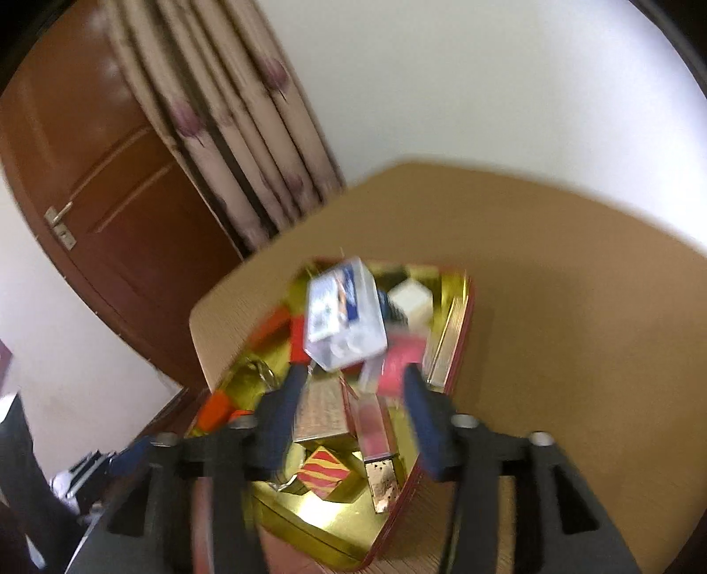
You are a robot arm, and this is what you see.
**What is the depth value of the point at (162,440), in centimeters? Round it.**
About 6 cm.

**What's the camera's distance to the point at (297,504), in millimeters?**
About 171 mm.

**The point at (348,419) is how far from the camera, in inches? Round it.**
About 7 in.

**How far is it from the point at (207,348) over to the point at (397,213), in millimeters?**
About 353 mm.

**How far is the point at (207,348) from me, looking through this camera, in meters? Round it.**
About 0.34 m.

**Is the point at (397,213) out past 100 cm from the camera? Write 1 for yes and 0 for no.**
0

